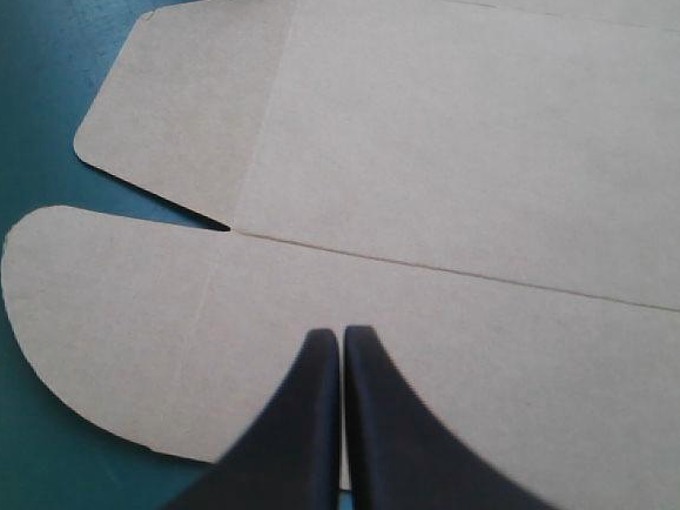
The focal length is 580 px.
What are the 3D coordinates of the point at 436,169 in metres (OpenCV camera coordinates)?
(0.050, -0.044, 0.299)

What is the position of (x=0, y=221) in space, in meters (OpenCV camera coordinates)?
(-0.160, -0.016, 0.274)

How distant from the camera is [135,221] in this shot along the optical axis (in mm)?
278

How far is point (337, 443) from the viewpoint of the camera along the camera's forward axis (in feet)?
0.319

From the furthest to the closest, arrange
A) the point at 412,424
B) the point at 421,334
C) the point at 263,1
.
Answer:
the point at 263,1
the point at 421,334
the point at 412,424

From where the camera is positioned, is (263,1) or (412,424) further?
(263,1)

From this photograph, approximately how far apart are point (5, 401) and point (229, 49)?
21.4cm

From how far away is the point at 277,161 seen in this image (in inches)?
11.72

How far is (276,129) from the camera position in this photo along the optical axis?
1.008ft

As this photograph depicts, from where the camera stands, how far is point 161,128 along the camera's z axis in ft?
0.998

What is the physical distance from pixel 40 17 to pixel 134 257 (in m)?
0.180

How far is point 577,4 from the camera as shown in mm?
365

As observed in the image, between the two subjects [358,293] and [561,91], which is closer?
[358,293]

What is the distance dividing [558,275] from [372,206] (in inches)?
3.64

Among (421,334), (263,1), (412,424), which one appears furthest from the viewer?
(263,1)

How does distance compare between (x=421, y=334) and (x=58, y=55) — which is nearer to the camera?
(x=421, y=334)

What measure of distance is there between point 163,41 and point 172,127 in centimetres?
6.6

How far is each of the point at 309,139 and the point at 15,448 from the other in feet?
0.620

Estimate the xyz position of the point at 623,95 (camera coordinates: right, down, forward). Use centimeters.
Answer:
(16.0, -9.1, 32.9)

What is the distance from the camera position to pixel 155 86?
12.51 inches

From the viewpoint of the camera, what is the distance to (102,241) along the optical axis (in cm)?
27.2

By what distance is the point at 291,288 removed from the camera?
265mm

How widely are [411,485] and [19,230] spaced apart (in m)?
0.261
